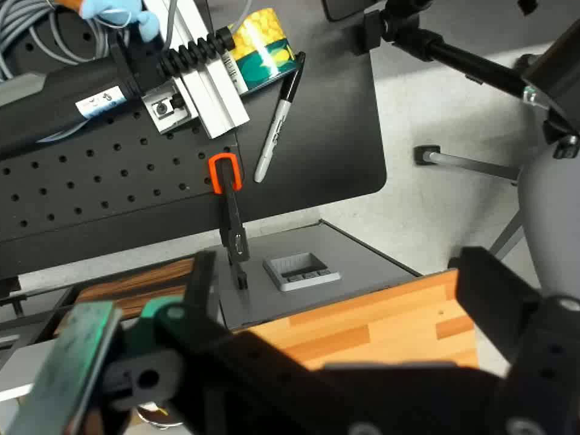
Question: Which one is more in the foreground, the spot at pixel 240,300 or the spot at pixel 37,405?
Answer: the spot at pixel 37,405

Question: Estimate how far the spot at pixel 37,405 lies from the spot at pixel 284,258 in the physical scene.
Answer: 81.4 centimetres

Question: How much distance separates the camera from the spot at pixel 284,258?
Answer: 89.1 centimetres

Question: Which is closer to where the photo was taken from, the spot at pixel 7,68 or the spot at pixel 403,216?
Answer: the spot at pixel 7,68

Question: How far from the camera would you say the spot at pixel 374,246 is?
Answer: 128.1 centimetres

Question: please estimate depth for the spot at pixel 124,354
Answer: 10.3 centimetres

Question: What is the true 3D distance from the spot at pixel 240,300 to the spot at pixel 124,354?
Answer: 65.9 centimetres

